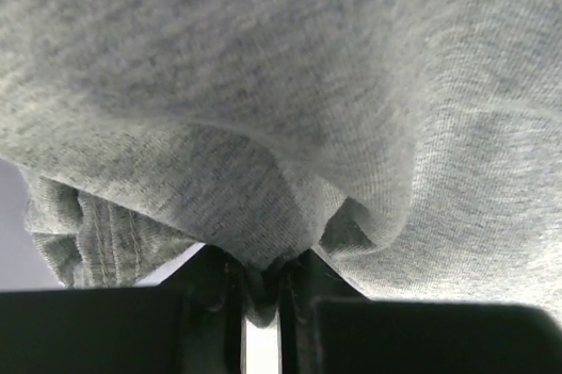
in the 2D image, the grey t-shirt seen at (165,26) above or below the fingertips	above
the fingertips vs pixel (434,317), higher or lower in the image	higher
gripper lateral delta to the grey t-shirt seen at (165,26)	2.1 centimeters left
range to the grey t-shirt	8.8 centimeters
